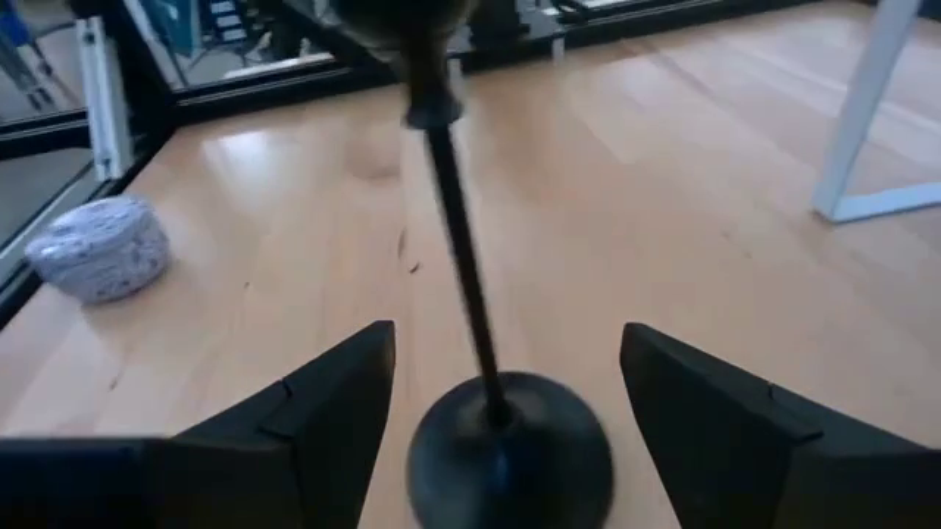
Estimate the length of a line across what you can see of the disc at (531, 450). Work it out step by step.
Physical span ≈ 6.7 cm
Edges: (409, 450), (609, 450)
Apparent span = 609 - 409 = 200 px
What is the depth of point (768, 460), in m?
0.062
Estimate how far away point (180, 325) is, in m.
0.245
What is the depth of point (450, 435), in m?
0.159
